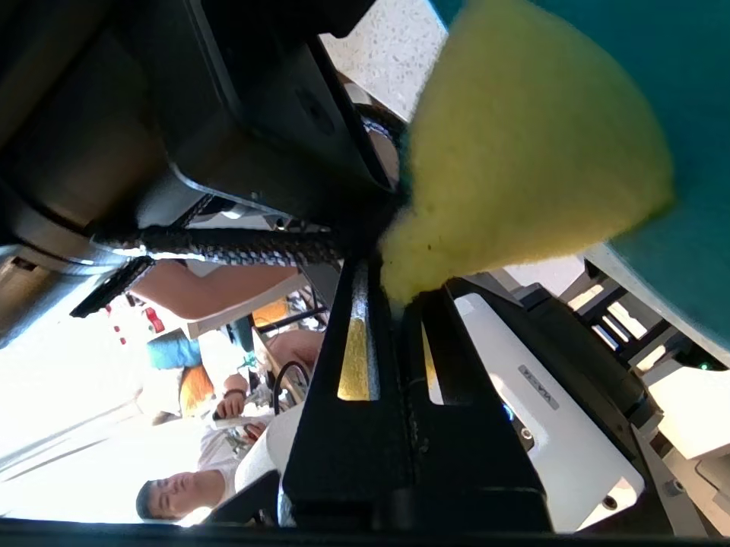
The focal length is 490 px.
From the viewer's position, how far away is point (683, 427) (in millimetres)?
1003

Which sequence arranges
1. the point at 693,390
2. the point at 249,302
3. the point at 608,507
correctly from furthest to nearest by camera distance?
1. the point at 249,302
2. the point at 693,390
3. the point at 608,507

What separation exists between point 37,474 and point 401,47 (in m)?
4.091

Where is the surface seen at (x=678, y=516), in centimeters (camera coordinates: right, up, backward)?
(22.7, -17.6, -36.0)

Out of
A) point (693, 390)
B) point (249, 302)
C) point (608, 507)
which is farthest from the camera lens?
point (249, 302)

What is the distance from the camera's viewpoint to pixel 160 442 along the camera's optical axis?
3.639 m

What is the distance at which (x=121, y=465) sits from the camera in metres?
3.444

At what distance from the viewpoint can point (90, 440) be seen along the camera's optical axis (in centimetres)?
355.2

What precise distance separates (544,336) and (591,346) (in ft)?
0.243

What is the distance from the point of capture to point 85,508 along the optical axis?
125.19 inches

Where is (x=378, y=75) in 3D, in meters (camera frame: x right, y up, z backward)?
(0.009, 0.154, -0.377)

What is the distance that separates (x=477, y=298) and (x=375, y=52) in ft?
0.737

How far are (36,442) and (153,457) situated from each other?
0.817 meters

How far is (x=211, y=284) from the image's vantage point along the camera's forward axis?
147.1 centimetres

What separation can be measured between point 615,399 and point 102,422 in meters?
4.013

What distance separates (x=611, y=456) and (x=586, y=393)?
0.055 metres

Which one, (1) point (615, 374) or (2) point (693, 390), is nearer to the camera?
(1) point (615, 374)

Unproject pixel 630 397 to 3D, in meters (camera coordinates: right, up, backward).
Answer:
(0.246, -0.116, -0.463)

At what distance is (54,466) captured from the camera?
3361 mm

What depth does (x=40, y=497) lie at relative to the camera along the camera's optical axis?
317.9 centimetres

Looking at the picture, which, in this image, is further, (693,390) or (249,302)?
(249,302)

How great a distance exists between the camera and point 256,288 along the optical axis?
62.14 inches
